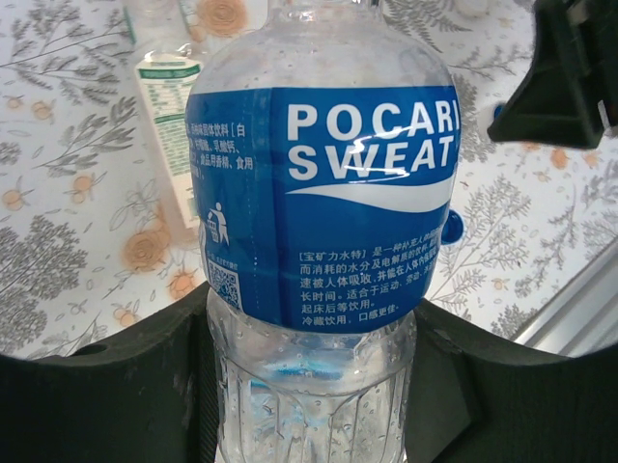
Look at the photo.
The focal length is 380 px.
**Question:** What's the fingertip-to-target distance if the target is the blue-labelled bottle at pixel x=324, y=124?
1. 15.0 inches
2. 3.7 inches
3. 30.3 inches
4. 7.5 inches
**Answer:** 2. 3.7 inches

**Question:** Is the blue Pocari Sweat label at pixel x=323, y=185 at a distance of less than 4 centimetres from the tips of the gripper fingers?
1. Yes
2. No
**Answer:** 2. No

